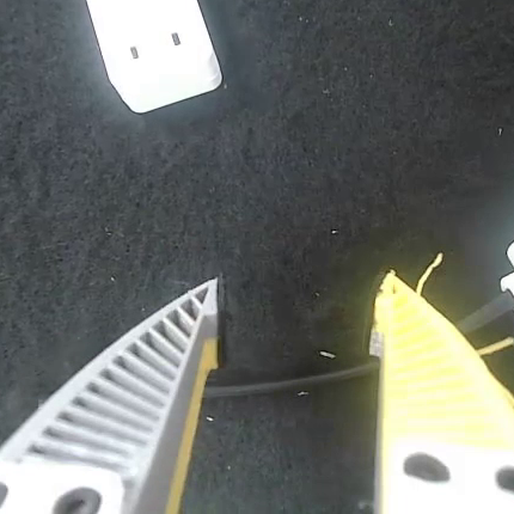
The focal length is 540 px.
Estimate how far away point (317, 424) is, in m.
0.152
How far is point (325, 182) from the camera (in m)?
0.164
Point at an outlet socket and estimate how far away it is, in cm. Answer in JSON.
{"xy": [151, 23], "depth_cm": 14.9}
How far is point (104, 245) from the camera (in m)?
0.158
